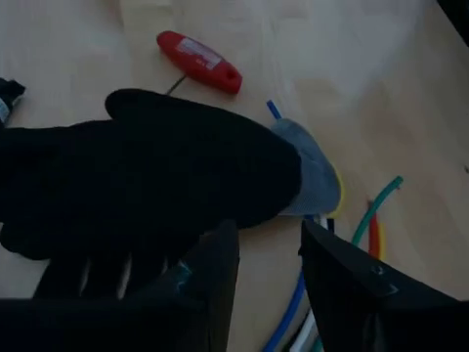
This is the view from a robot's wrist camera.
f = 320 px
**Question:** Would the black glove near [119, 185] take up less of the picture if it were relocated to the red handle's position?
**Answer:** yes

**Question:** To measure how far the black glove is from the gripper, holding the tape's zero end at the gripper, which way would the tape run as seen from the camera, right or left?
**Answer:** left

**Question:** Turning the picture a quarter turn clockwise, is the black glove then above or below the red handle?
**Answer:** above

